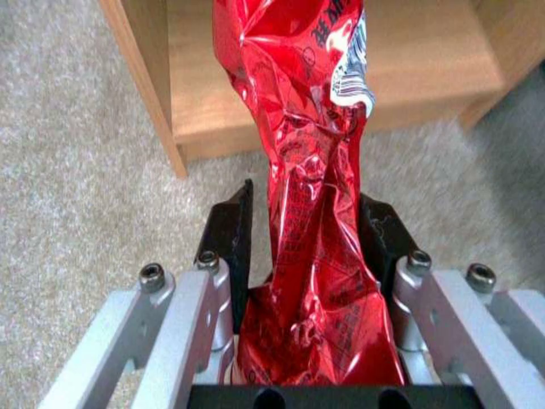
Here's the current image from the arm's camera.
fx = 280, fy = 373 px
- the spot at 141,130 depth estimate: 35.3cm
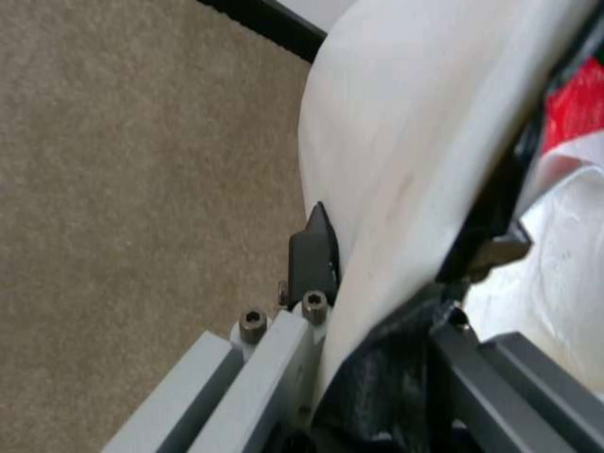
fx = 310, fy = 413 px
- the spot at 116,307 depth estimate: 31.4cm
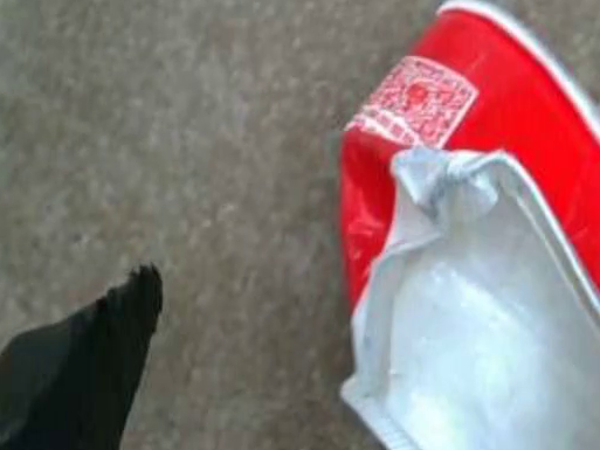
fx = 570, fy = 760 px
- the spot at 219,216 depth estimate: 18.0cm
